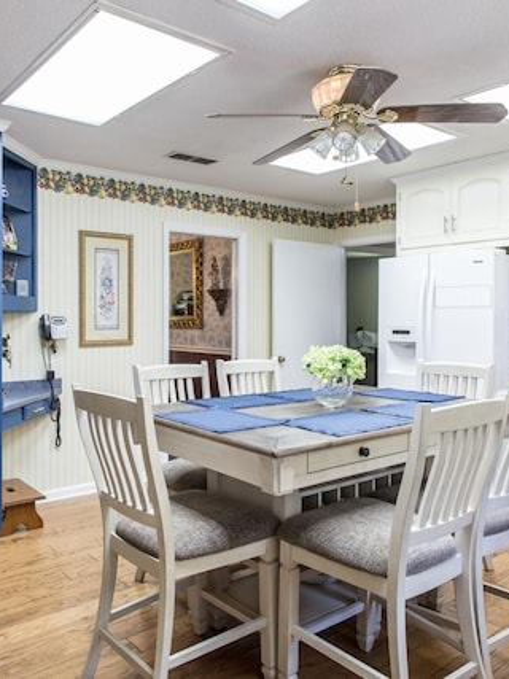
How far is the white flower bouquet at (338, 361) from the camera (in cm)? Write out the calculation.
Endpoints: (302, 362), (366, 364)
True size: about 26.6 cm
Size in pixels = sqrt((366 - 302)^2 + (364 - 362)^2) = 64 px
Focal length: about 590 px
Distance = focal length * true size / size in pixels = 590 * 26.6 / 64 = 245.2 cm
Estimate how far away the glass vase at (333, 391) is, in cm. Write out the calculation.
Endpoints: (312, 390), (353, 390)
True size: about 17.0 cm
Size in pixels = 353 - 312 = 41 px
Distance = focal length * true size / size in pixels = 590 * 17.0 / 41 = 244.6 cm
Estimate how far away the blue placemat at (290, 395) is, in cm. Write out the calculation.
Endpoints: (274, 396), (313, 392)
True size: about 18.6 cm
Size in pixels = sqrt((313 - 274)^2 + (396 - 392)^2) = 39 px
Distance = focal length * true size / size in pixels = 590 * 18.6 / 39 = 281.4 cm
